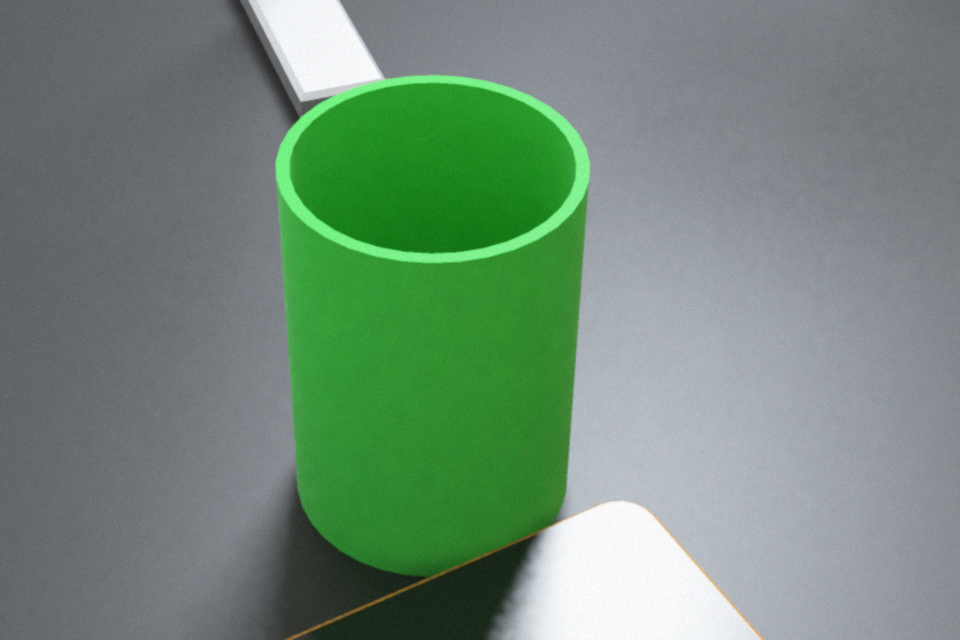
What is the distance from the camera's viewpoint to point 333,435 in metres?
0.435

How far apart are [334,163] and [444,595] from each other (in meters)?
0.108

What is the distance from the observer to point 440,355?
0.407 m

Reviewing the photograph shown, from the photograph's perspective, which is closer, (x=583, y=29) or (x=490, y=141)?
(x=490, y=141)

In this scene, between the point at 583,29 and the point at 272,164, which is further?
the point at 583,29

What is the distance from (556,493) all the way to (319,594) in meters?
0.065

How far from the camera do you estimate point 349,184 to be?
451mm

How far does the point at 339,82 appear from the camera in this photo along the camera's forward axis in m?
0.599

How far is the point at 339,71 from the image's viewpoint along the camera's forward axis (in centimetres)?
60.4

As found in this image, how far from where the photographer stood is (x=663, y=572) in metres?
0.448

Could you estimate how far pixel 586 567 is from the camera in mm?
448

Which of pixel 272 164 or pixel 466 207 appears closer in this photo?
pixel 466 207

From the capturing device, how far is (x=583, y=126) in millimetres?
604

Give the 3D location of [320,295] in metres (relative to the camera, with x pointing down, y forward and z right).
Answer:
(-0.005, 0.408, -0.036)

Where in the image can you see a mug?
[431,339]

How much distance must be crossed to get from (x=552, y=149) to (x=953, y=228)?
18.6 cm

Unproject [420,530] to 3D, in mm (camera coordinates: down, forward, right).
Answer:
(51, 445, -15)

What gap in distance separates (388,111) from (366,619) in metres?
0.123
